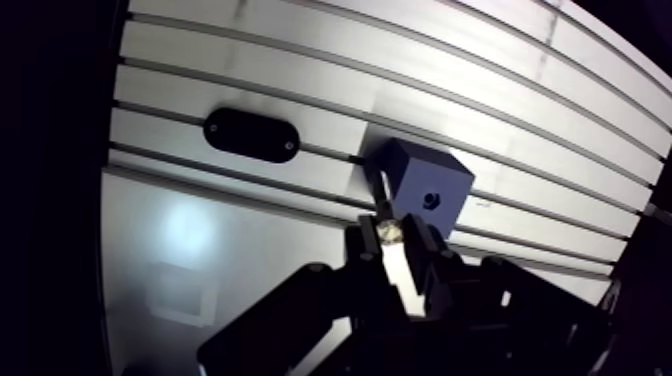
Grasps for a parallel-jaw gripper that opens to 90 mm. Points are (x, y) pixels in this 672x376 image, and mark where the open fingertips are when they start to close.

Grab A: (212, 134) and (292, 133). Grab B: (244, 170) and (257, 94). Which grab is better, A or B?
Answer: B

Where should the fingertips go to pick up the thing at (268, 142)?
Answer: [[229, 163], [276, 102]]

